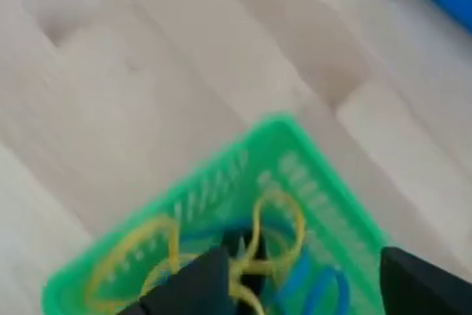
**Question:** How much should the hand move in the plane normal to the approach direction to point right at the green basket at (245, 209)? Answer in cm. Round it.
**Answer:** Go 2 centimeters to the left and 2 centimeters down.

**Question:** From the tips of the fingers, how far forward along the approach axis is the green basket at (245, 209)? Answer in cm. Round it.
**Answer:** ~9 centimeters.

